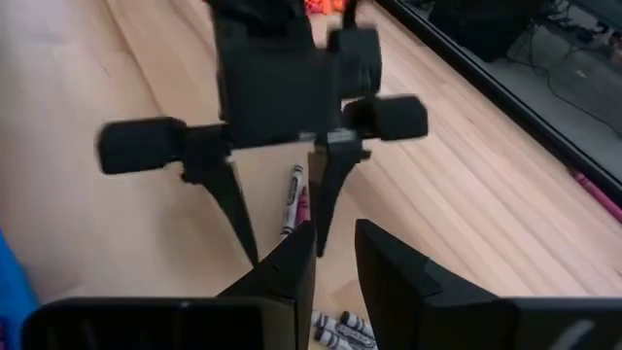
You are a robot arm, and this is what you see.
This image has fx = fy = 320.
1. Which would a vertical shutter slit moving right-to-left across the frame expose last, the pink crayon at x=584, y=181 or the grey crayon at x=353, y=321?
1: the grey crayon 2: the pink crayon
1
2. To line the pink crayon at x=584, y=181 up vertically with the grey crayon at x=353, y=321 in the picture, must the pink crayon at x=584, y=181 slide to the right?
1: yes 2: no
2
